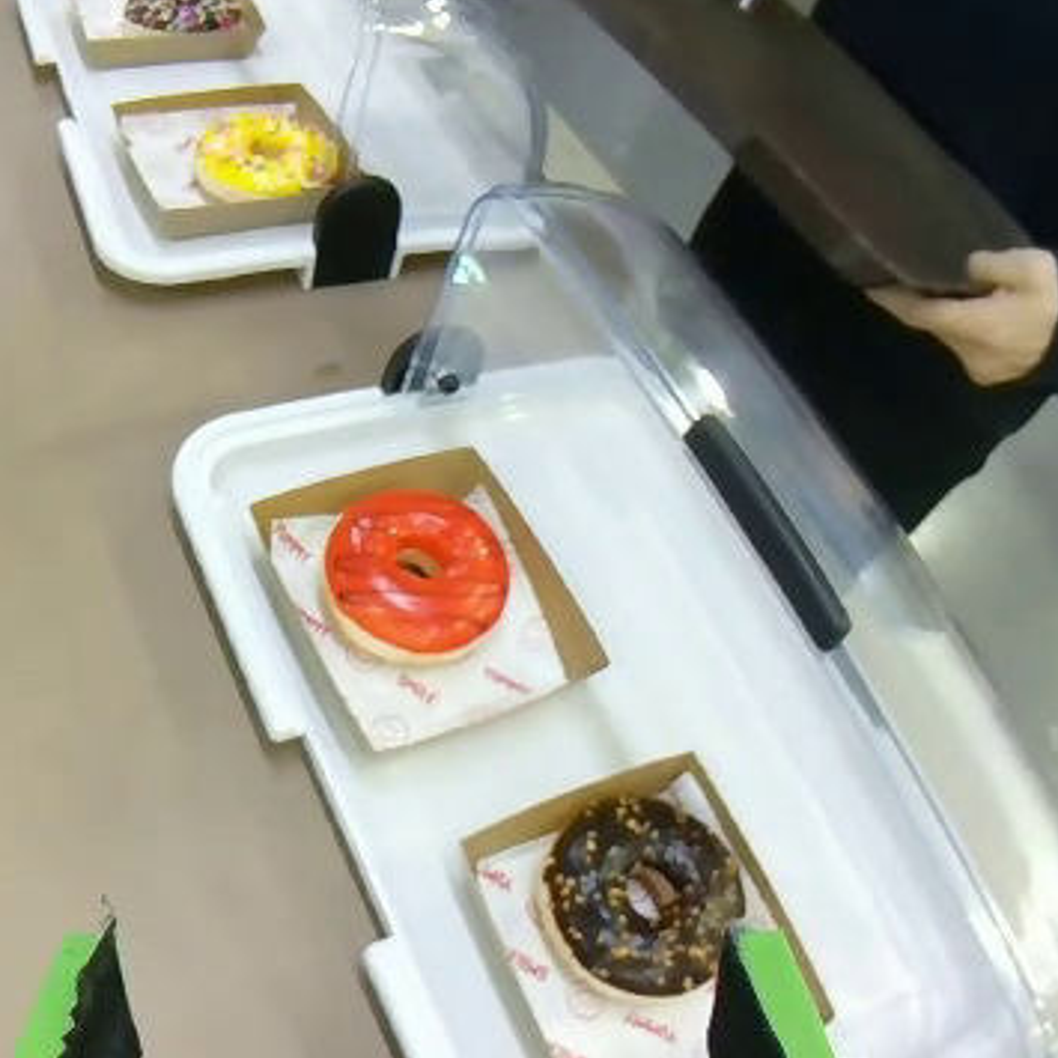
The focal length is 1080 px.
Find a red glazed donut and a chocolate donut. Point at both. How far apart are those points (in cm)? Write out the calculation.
Red glazed donut: pixel (412, 558), depth: about 51.2 cm
Chocolate donut: pixel (639, 898), depth: about 44.8 cm
Gap in the image plane: about 17.9 cm
Depth gap = 51.2 - 44.8 = 6.4 cm
Distance = sqrt(gap in the image plane^2 + depth gap^2) = sqrt(17.9^2 + 6.4^2) = 19.0 cm
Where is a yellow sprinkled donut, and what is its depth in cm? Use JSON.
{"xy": [254, 156], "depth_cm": 65.3}
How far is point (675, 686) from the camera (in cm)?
54.2
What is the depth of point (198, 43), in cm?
72.6
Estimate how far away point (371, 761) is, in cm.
48.4
